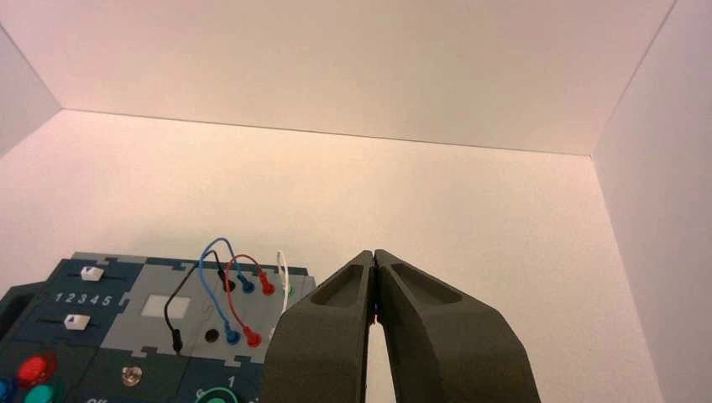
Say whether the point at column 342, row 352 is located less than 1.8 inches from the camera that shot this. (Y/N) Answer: N
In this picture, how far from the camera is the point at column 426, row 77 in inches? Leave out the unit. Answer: 22.2
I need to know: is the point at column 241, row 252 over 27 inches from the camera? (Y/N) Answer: N
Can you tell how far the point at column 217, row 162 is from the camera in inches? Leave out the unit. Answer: 25.6
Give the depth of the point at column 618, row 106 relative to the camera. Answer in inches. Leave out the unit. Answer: 21.4
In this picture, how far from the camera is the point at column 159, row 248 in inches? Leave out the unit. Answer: 20.8
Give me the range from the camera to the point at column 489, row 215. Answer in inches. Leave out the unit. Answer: 21.6
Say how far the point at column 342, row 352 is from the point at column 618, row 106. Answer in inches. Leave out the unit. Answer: 25.7
